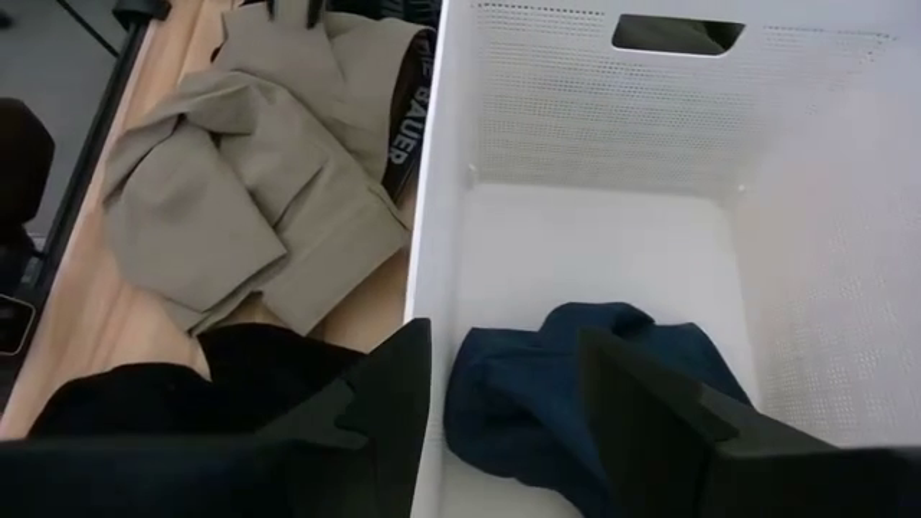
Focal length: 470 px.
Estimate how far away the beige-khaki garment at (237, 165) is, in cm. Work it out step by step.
True span ≈ 23.2 cm
Opposite edges: (112, 154), (379, 178)
Span in pixels = √((379 - 112)² + (178 - 154)²) = 268 px
Depth = focal length × true span / span in pixels = 470 × 23.2 / 268 = 40.7 cm
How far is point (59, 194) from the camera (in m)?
0.442
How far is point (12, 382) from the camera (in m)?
0.375
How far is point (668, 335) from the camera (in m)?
0.359
